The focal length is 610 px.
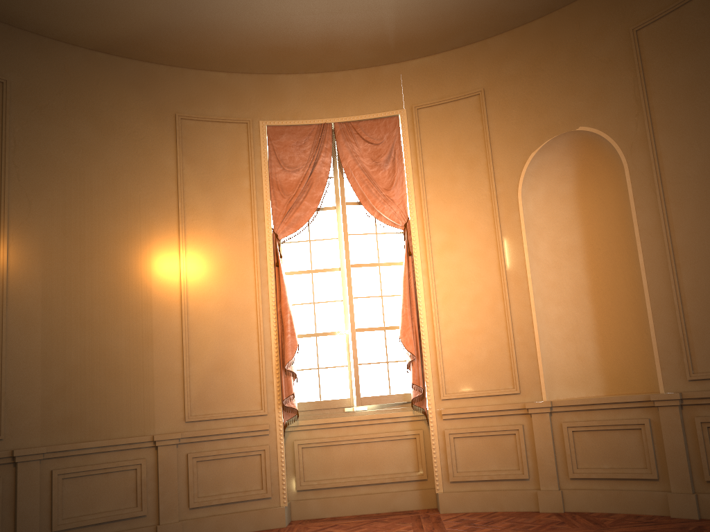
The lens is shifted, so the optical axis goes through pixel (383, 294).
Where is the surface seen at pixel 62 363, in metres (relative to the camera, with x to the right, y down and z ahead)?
(-2.51, 0.54, 4.82)

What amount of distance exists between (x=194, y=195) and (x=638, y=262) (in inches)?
155

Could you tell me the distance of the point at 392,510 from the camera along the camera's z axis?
5590mm

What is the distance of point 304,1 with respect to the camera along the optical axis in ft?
16.4

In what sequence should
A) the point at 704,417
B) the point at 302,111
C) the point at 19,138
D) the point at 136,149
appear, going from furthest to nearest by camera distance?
the point at 302,111
the point at 136,149
the point at 19,138
the point at 704,417

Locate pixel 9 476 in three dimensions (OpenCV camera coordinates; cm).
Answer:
(-270, 132, 444)

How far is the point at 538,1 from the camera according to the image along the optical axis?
5278 millimetres

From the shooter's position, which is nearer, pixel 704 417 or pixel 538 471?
pixel 704 417

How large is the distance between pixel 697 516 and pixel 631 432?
2.34ft

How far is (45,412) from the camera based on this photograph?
468 cm

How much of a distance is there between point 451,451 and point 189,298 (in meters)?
2.68

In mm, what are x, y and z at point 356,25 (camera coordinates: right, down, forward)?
(-240, -2362, 5392)

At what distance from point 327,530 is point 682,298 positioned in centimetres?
331

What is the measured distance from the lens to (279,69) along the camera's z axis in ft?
19.7

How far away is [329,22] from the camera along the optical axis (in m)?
5.32

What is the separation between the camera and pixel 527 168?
215 inches

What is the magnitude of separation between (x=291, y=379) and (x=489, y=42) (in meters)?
3.62

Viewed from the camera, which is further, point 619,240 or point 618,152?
point 619,240

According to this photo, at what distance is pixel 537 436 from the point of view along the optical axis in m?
5.12

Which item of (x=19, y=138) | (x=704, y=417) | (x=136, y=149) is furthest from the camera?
(x=136, y=149)

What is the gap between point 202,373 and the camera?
537 cm

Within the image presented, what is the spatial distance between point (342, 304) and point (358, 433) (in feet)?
4.03
